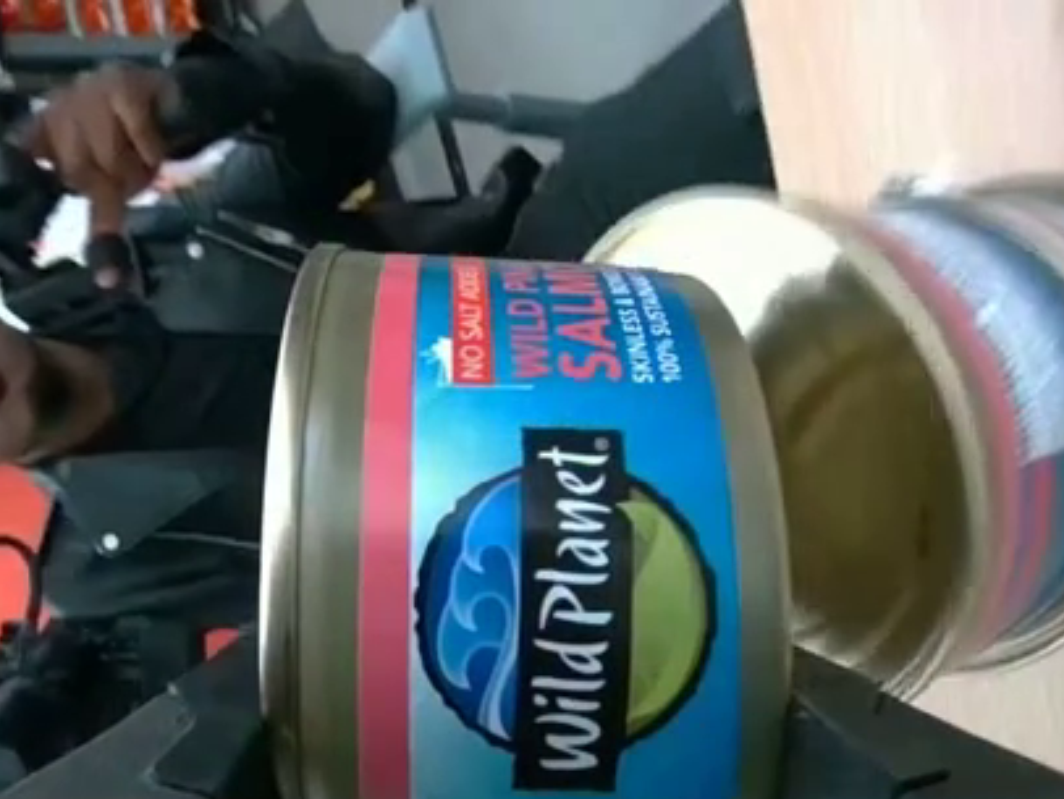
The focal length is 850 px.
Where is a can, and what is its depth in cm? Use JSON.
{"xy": [525, 653], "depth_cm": 6.8}
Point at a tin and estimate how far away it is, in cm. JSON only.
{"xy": [1062, 362], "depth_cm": 10.6}
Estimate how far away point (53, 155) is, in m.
0.473
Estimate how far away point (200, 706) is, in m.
0.073
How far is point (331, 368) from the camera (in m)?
0.075
